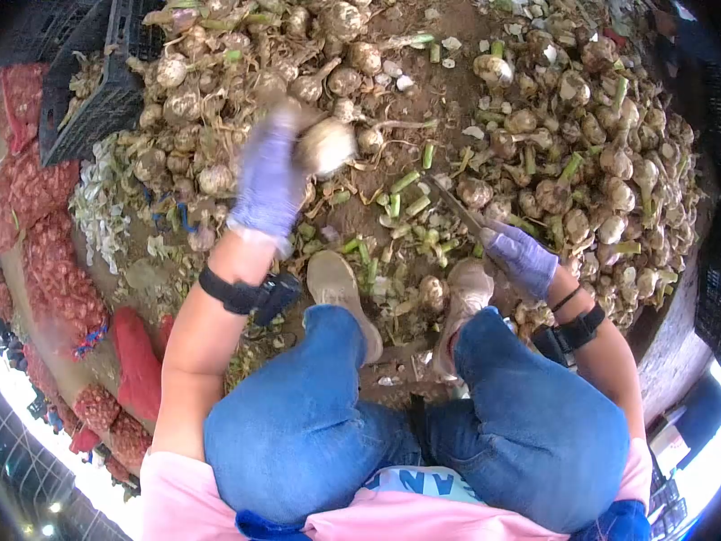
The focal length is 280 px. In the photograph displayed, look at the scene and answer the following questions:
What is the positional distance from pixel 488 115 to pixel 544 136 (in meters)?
0.105

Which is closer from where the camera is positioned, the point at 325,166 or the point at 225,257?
the point at 225,257

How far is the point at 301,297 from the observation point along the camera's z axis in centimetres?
58.8

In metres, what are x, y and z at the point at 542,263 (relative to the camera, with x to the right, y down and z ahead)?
(0.222, -0.008, 0.283)

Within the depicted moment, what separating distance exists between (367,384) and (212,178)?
21.97 inches

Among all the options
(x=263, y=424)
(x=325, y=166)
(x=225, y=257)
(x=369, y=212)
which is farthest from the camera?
(x=369, y=212)

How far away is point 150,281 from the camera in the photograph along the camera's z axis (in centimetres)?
63.4

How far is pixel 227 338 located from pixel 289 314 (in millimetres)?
355

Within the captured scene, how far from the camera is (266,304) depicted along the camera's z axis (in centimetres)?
29.2

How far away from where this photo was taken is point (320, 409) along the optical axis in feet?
0.642

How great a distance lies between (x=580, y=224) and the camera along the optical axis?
0.330 metres

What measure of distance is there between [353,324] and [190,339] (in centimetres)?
25.9

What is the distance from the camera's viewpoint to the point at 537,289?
0.957 feet

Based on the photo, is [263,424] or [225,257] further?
[225,257]

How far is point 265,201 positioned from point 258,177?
0.072 ft

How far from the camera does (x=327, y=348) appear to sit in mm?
333

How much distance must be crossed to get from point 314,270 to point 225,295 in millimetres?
281

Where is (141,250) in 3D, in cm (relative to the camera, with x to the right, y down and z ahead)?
(-64.8, -5.8, 62.7)

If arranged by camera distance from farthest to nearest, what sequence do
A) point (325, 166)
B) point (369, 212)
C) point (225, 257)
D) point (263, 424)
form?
point (369, 212) > point (325, 166) > point (225, 257) > point (263, 424)

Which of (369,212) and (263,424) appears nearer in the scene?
(263,424)

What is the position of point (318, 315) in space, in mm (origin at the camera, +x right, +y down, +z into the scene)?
(-61, 66, 398)

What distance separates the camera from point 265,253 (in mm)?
255

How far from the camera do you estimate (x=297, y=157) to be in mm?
251
